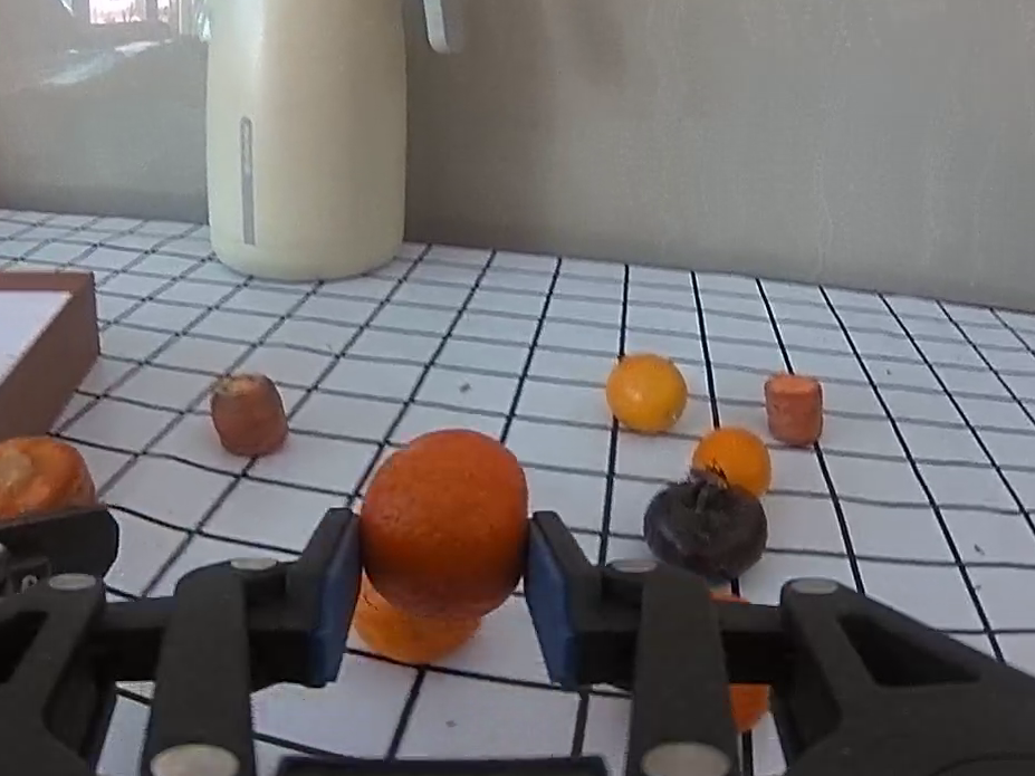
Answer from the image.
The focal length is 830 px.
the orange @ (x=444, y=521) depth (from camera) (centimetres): 13.4
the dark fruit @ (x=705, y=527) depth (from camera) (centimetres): 25.8
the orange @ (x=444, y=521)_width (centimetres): 2.8
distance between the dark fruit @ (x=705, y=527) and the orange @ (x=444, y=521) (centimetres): 15.4
